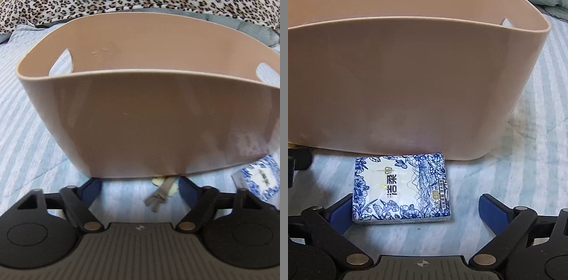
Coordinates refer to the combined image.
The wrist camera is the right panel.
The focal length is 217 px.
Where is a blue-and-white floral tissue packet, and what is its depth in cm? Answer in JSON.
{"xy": [401, 188], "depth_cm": 12.6}
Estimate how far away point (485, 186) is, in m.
0.16
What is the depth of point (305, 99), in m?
0.12
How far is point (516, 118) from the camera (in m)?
0.20
